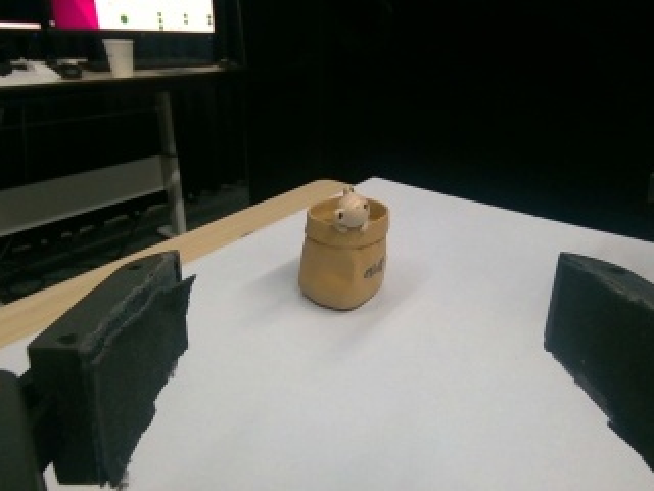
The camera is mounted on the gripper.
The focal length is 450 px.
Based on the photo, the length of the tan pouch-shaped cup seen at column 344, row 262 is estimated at 103 mm.
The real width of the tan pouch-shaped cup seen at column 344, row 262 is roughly 72 mm.
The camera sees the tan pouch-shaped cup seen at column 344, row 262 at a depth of 367 mm.
